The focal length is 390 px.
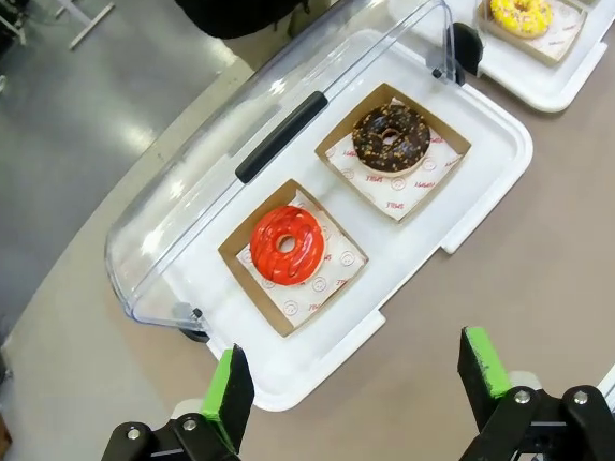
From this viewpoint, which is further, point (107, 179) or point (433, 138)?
point (107, 179)

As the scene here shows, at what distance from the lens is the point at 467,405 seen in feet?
1.24

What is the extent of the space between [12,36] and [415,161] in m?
4.65

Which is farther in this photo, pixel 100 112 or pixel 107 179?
pixel 100 112

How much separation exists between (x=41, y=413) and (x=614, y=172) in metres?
2.53

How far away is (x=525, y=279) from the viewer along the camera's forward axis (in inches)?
15.43

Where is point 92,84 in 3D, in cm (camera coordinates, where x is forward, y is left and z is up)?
(212.7, 139.6, 94.5)

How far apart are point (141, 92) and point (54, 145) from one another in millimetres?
773

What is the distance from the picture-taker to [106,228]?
1755 mm

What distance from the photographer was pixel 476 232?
16.60 inches

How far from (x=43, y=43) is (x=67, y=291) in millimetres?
2475

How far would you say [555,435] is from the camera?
0.261 feet

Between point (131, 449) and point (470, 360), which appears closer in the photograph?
point (131, 449)

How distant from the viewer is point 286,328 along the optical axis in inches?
17.20

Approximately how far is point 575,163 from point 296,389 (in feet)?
1.43

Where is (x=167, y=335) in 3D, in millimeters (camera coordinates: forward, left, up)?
(503, 194, -145)

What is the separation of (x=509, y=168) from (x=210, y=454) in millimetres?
430

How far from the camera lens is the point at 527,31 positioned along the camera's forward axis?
43.0cm

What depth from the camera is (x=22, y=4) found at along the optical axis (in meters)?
2.88

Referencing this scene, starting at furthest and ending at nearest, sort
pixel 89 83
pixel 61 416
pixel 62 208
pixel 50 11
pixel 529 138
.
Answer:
pixel 50 11 > pixel 89 83 > pixel 62 208 > pixel 61 416 > pixel 529 138

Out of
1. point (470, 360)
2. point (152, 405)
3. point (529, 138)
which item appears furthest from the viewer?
point (152, 405)

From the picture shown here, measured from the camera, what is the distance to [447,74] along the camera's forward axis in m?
0.43

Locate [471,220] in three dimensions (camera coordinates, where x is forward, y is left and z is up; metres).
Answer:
(0.400, -0.180, 0.011)
